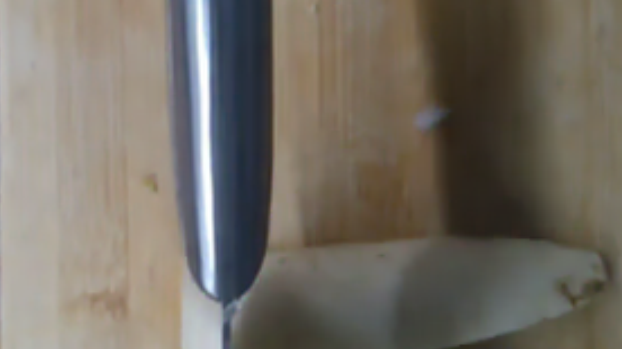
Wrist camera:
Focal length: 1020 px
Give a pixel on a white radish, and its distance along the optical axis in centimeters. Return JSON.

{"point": [424, 305], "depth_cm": 30}

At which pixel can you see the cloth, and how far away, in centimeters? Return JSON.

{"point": null, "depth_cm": null}

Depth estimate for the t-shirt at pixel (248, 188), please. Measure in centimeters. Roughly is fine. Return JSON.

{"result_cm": null}

